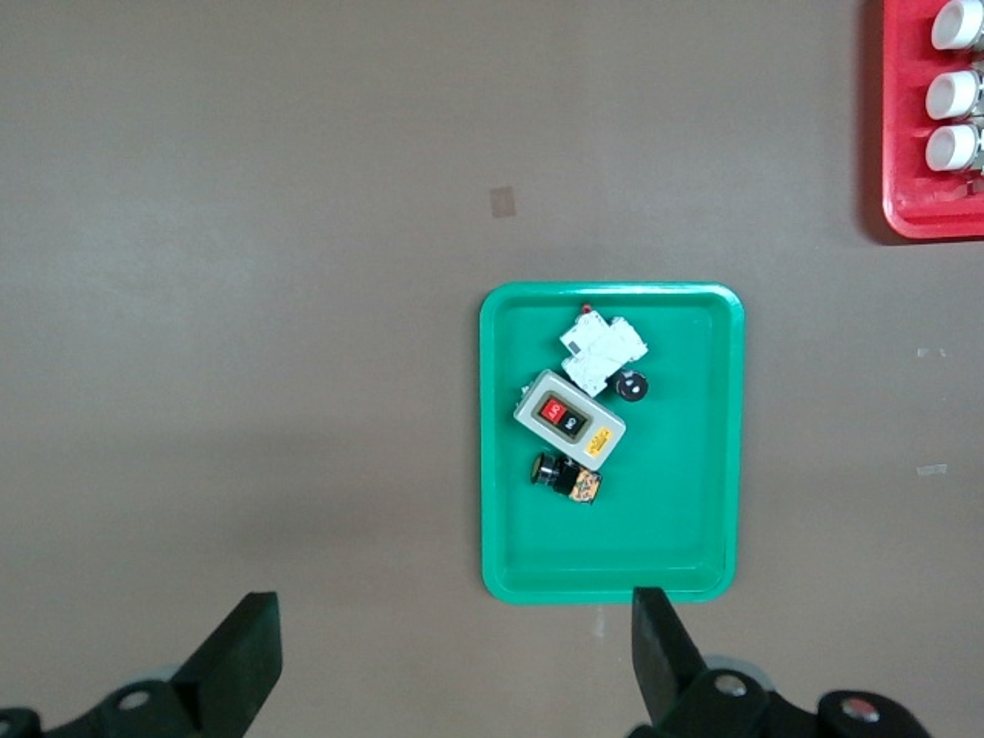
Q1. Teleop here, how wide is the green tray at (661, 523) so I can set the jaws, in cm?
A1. About 26.0 centimeters.

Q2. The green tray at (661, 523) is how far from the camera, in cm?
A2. About 63.1 centimeters.

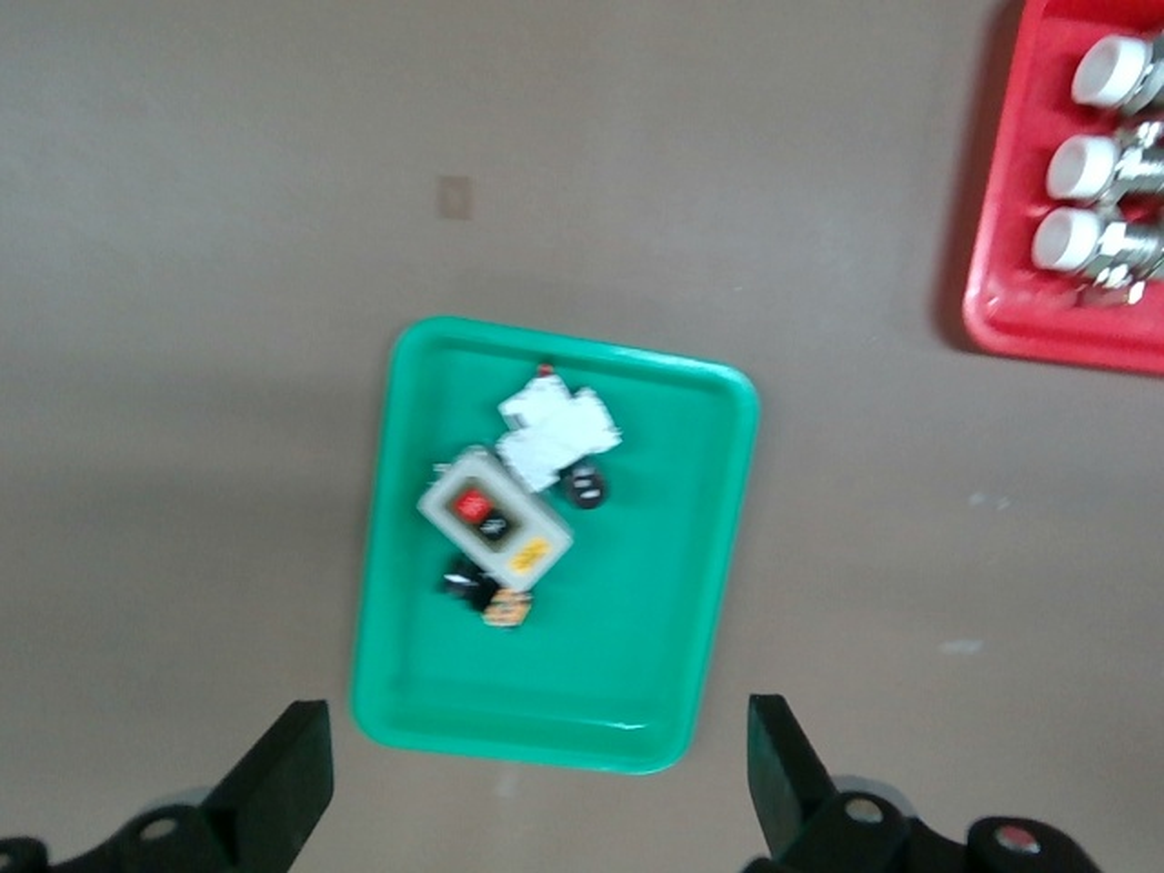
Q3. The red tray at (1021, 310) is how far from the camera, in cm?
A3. About 53.4 centimeters.

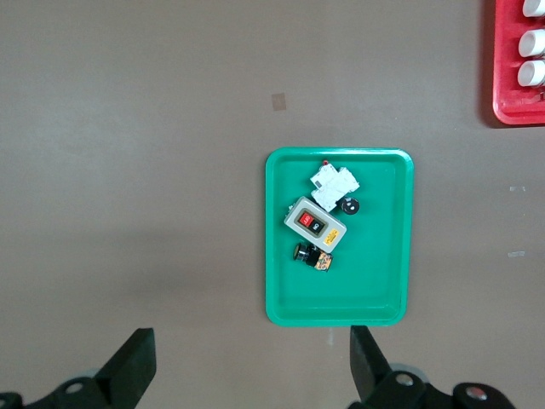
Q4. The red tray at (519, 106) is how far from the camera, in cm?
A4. About 59.3 centimeters.

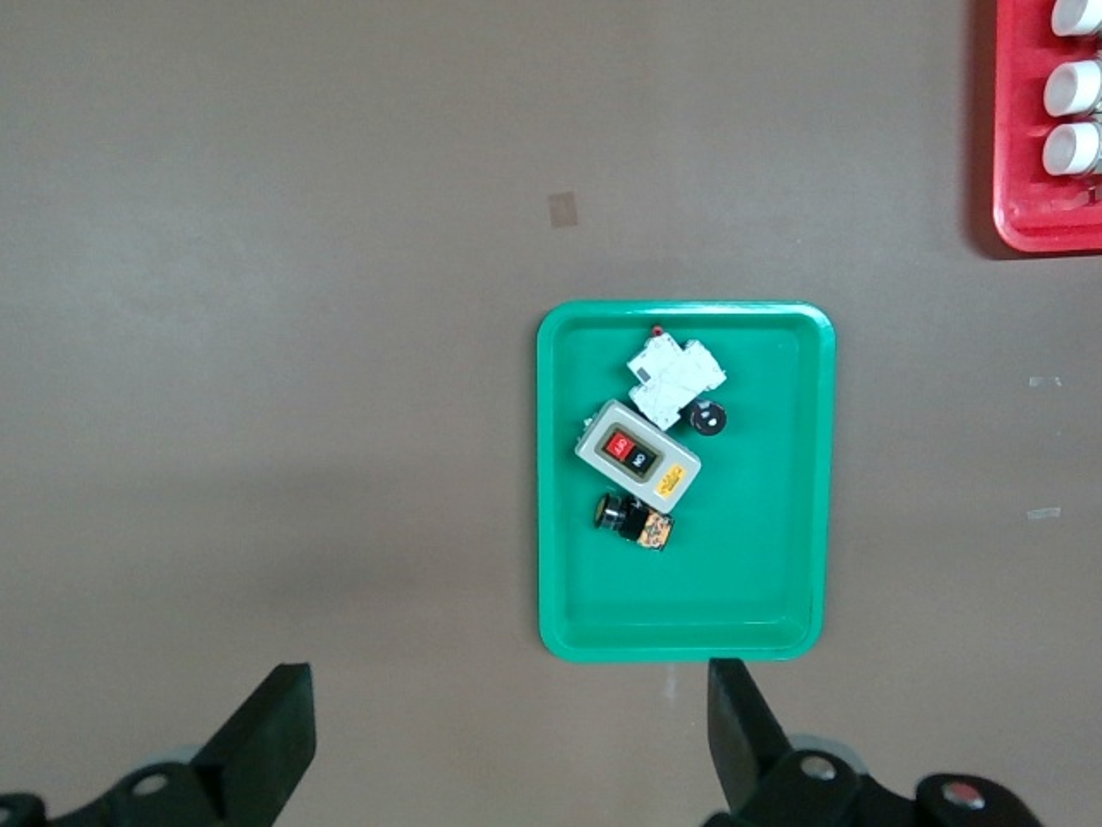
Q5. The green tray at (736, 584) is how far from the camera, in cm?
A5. About 63.2 centimeters.

